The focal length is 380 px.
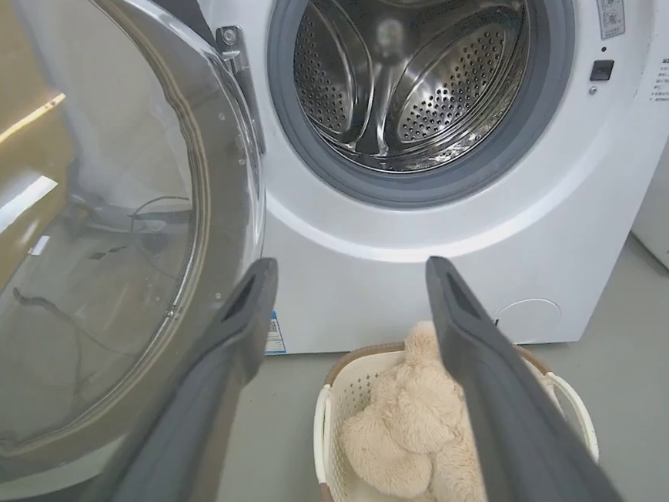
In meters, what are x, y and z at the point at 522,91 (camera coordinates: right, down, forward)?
(0.225, -0.193, 0.434)

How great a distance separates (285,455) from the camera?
57.4 centimetres

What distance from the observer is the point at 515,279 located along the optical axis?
55.7cm

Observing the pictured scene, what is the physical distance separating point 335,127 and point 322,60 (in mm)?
137

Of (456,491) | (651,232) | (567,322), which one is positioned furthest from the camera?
(651,232)

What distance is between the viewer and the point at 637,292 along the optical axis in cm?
75.0

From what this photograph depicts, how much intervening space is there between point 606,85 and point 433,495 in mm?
528

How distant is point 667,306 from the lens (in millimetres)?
711

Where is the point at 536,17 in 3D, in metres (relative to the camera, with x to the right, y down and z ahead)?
(0.217, -0.253, 0.381)

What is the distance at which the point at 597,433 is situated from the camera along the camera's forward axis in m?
0.54

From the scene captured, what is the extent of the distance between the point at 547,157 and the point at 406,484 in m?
0.44

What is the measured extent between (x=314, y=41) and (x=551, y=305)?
64.5cm

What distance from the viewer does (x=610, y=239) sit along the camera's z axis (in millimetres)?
505

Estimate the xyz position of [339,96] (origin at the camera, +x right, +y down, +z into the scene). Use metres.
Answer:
(0.009, -0.325, 0.785)

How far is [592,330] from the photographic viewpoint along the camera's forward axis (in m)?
0.69

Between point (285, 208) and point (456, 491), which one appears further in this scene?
point (285, 208)

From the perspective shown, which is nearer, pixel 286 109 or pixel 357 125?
pixel 286 109

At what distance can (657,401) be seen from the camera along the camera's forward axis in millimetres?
563

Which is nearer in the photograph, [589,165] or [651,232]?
[589,165]

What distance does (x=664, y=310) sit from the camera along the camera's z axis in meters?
0.70

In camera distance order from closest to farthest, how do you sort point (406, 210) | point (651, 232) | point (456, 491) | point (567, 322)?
1. point (456, 491)
2. point (406, 210)
3. point (567, 322)
4. point (651, 232)

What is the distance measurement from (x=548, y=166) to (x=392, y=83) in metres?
0.41

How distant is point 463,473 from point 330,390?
18.4 cm
